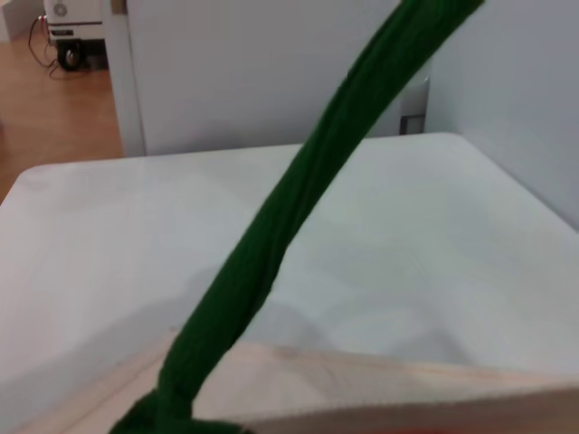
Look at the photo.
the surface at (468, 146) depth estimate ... 32.0 in.
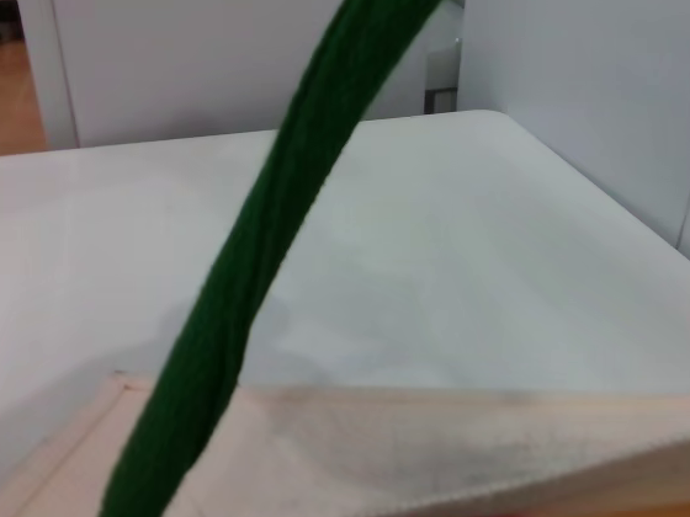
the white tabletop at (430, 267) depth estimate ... 22.7 in.
